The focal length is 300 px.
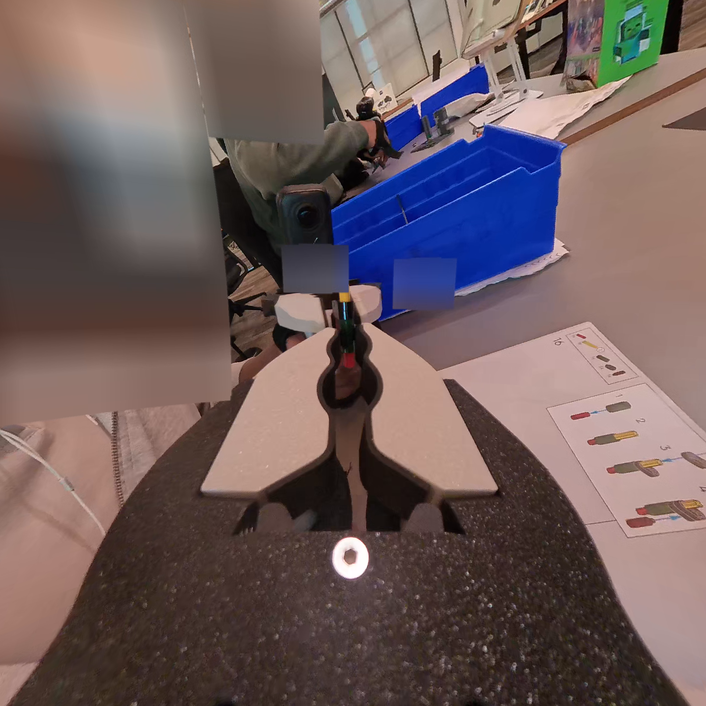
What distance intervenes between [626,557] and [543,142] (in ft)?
1.074

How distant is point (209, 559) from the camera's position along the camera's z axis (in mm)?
49

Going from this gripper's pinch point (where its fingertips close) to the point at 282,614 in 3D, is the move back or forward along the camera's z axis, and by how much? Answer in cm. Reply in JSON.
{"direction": "back", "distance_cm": 10.0}

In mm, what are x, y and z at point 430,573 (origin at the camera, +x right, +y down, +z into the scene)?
(12, 35, 47)

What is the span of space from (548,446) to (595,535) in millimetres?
52

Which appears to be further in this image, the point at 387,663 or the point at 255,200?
the point at 255,200

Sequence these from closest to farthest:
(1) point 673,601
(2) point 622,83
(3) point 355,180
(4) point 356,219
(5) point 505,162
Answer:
(1) point 673,601, (5) point 505,162, (4) point 356,219, (2) point 622,83, (3) point 355,180

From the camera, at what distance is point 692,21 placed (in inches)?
106.00

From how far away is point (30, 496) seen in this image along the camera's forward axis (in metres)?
0.215

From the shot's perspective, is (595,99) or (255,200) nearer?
(595,99)

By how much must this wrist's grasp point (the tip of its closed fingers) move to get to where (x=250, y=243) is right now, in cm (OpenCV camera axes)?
(-35.3, -37.0, 88.3)

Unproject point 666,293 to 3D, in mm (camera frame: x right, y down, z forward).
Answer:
(239, -46, 226)

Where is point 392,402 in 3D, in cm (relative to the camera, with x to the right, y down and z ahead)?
(1.2, 1.4, 8.6)

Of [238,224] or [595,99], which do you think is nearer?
[595,99]

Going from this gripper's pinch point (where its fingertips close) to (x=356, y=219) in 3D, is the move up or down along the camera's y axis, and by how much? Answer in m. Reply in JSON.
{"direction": "up", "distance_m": 0.207}

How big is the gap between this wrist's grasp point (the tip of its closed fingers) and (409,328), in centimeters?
21.7

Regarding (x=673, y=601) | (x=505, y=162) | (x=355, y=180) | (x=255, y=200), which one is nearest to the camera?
(x=673, y=601)

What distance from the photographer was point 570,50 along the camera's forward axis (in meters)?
0.651

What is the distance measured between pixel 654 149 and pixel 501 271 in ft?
0.878

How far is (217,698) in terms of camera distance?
0.037 meters

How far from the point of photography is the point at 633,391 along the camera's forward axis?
189 mm

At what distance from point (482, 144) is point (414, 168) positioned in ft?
0.315

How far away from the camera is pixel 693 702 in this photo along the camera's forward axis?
0.351ft

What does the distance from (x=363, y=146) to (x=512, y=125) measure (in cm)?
41.5

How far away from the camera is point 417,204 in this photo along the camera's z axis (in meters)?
0.461

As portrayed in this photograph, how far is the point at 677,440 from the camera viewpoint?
0.161 metres

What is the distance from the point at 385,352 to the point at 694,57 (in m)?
0.820
